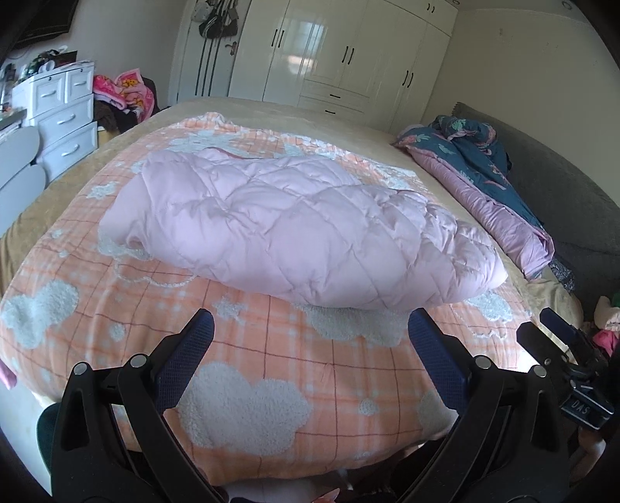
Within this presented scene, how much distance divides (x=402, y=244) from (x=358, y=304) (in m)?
0.093

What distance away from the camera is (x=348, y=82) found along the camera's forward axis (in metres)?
2.245

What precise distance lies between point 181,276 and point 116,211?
0.387 ft

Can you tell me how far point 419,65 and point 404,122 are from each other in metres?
0.835

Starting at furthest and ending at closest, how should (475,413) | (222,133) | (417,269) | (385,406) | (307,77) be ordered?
(307,77)
(222,133)
(417,269)
(385,406)
(475,413)

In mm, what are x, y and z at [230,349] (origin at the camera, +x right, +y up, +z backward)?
(-80, -105, -218)

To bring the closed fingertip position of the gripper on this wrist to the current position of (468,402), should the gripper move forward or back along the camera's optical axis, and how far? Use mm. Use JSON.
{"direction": "back", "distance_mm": 79}

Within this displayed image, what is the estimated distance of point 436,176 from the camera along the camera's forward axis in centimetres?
105.7

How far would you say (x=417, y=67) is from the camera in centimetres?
209.8

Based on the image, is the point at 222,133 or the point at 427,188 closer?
the point at 222,133

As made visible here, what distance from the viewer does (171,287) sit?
0.247 metres

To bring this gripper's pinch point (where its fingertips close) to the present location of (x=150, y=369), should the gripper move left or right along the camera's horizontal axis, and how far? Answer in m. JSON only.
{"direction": "left", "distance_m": 0.053}

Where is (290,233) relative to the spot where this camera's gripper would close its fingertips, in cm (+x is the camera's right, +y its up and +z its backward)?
(-1.8, 4.8, -9.7)

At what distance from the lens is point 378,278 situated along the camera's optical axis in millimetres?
251

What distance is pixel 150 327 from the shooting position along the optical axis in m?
0.200

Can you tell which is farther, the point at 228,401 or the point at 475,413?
the point at 228,401

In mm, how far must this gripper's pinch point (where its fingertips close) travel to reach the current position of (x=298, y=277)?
102

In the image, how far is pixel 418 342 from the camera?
3.82 inches

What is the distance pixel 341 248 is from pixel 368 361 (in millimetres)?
138

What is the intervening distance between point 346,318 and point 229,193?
21.0 cm

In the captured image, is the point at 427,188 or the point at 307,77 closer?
the point at 427,188

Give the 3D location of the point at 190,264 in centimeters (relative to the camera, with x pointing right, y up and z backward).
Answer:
(-11.3, -1.7, -20.6)

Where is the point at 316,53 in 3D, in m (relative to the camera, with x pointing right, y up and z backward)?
(0.073, 2.117, -1.990)

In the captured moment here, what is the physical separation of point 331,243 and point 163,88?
347.0cm

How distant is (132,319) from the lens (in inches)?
7.64

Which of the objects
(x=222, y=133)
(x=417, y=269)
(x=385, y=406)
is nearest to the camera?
(x=385, y=406)

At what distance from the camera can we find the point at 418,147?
3.840ft
